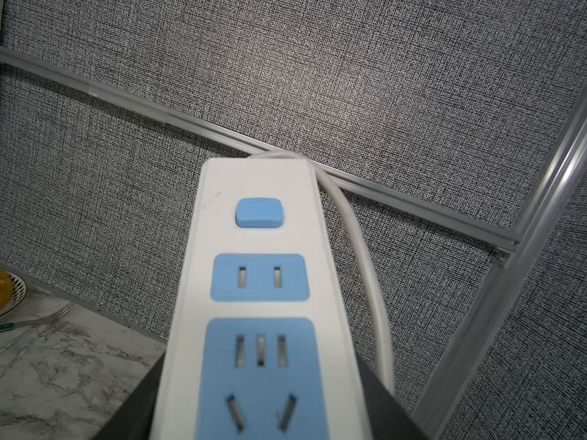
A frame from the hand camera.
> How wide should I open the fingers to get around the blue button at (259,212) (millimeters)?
About 12 mm.
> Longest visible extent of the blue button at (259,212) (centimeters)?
Maybe 1.9 cm.
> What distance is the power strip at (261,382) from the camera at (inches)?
2.8 in.
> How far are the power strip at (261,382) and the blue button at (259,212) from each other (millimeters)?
About 54 mm apart.
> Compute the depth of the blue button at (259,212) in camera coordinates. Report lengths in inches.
Somewhere near 4.0 in.
